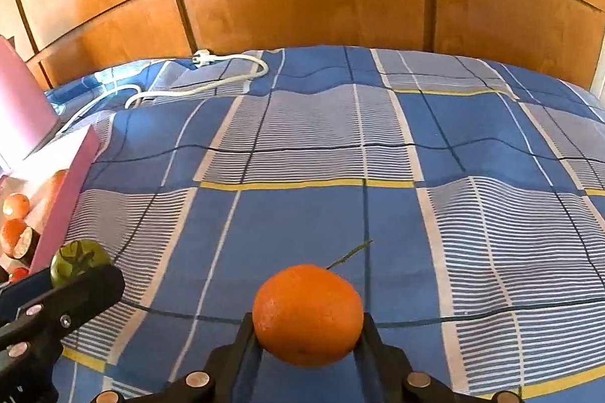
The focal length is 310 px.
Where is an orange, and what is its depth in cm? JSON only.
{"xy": [306, 310], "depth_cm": 9.7}
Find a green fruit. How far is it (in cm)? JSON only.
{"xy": [78, 256], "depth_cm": 10.9}
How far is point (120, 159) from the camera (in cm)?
28.1
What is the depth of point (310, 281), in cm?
10.3
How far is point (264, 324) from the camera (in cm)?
10.1
